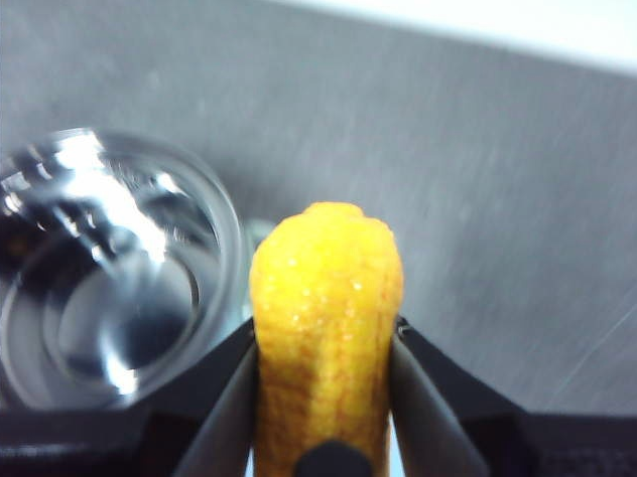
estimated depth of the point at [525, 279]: 17.6 inches
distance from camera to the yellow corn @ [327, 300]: 3.9 inches
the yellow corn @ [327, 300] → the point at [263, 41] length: 23.1 inches
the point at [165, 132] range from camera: 21.4 inches
